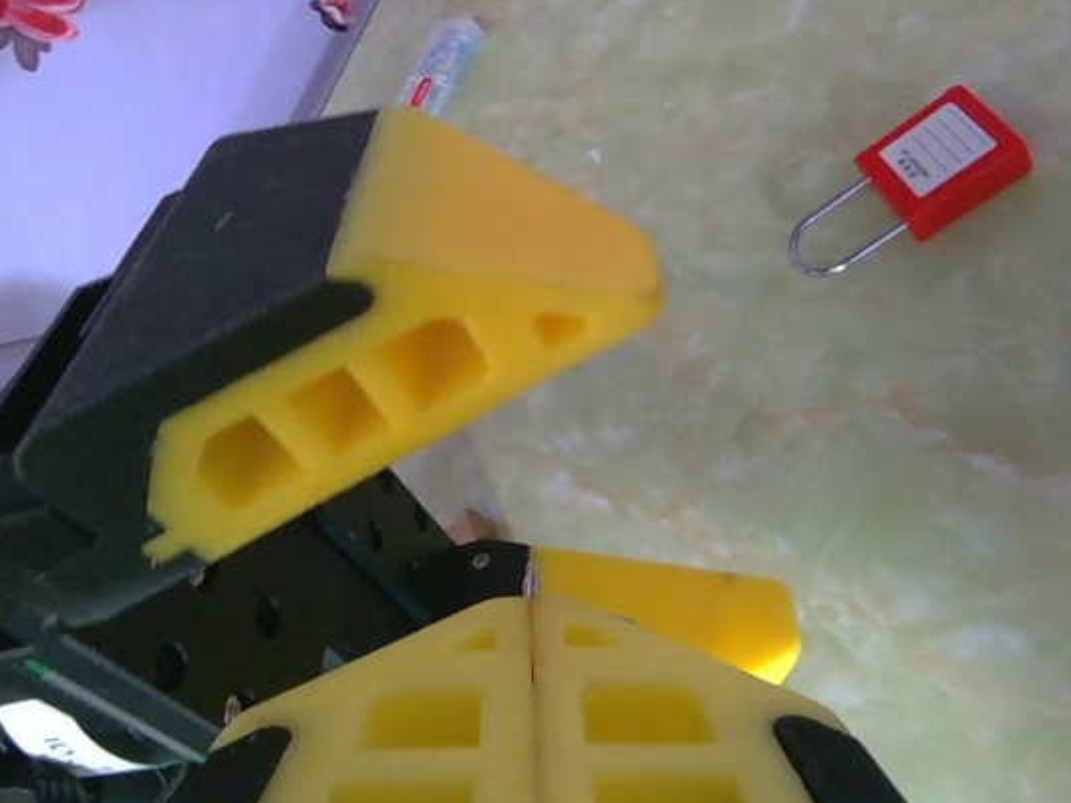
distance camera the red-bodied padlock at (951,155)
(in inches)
Around 11.0 inches.
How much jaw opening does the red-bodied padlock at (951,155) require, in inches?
The red-bodied padlock at (951,155): about 1.6 inches.
